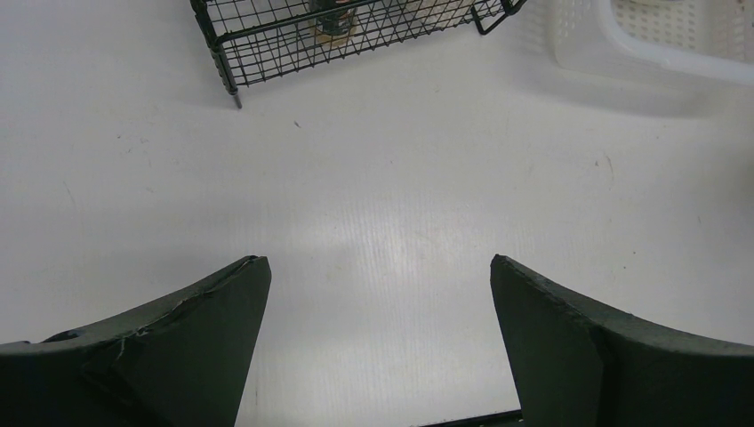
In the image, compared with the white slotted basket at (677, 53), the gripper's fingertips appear lower.
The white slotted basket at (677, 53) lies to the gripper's right.
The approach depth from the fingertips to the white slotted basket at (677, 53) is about 21 centimeters.
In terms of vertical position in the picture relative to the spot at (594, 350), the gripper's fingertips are further up.
